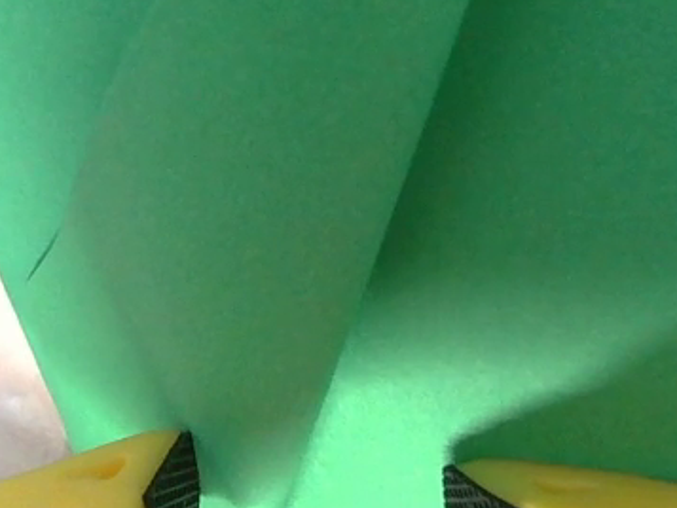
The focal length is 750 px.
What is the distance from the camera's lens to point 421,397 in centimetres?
8.6

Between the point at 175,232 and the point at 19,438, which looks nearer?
the point at 175,232

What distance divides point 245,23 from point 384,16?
14 millimetres

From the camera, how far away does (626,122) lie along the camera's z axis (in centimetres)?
5.9

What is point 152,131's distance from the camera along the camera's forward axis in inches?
3.13

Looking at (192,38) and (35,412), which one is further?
(35,412)

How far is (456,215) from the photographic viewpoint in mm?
70

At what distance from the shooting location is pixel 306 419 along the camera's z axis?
9.8cm

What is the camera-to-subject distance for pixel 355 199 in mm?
75

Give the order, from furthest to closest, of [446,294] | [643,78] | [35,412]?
[35,412], [446,294], [643,78]

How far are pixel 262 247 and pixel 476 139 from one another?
2.9cm

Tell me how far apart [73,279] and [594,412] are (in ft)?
0.219

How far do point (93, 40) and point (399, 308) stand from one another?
0.043m

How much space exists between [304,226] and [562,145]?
29 millimetres

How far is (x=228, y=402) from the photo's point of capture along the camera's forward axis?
0.326ft

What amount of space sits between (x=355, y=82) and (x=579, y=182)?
0.021m

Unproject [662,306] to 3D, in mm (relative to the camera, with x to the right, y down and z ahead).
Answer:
(29, 5, 67)

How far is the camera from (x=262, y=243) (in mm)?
82

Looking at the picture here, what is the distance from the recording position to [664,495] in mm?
75

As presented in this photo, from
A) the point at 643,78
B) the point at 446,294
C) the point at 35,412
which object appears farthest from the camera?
the point at 35,412

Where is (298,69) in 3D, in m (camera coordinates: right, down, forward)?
(-0.004, -0.017, 0.068)

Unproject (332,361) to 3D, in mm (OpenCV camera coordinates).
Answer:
(-1, 12, 90)

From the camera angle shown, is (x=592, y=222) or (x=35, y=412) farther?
(x=35, y=412)
